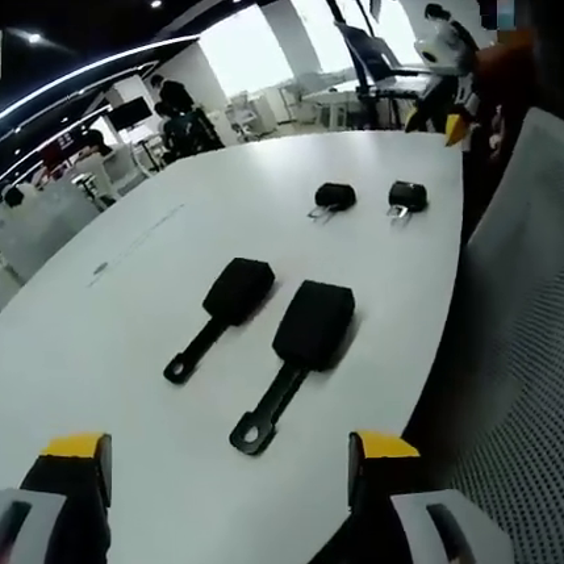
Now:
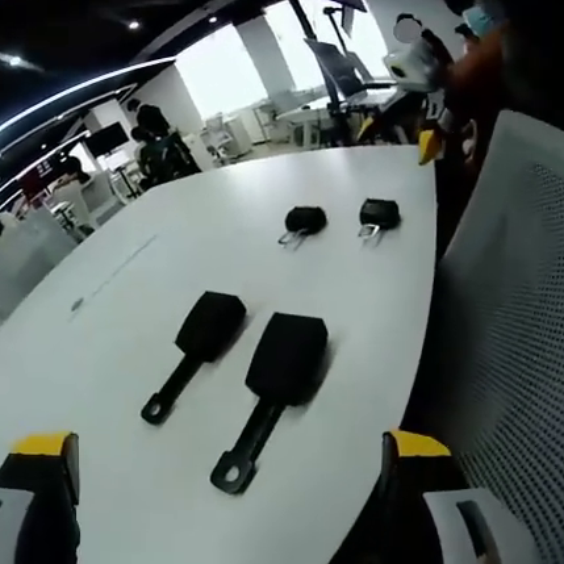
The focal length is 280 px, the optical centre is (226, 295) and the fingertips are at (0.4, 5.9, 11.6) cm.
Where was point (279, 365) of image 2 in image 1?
[306, 331]
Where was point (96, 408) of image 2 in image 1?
[118, 370]
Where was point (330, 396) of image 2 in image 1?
[355, 364]
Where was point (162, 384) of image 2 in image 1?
[186, 345]
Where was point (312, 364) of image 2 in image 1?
[338, 332]
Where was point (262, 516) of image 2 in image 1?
[279, 478]
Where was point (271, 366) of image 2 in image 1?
[298, 331]
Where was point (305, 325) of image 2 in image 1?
[334, 294]
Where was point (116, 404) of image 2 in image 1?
[138, 365]
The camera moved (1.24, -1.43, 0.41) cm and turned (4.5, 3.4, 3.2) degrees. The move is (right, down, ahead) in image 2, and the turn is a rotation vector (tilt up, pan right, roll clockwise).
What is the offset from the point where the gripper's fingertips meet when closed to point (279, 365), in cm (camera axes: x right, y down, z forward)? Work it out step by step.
In image 1: (306, 331)
Lens distortion: too large to triangulate
Depth ≈ 21.6 cm
Right of the camera ≈ 4.2 cm
Down from the camera ≈ 5.6 cm
Offset = (right, down, depth) - fingertips = (4.2, 5.6, 21.6) - (0.4, 5.9, 11.6) = (3.8, -0.3, 10.0) cm
Between the fingers? no
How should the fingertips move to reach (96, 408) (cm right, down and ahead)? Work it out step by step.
In image 1: (118, 370)
Lens distortion: too large to triangulate
Depth ≈ 30.0 cm
Right of the camera ≈ -16.1 cm
Down from the camera ≈ 13.9 cm
Offset = (right, down, depth) - fingertips = (-16.1, 13.9, 30.0) - (0.4, 5.9, 11.6) = (-16.5, 8.0, 18.4) cm
Between the fingers? no
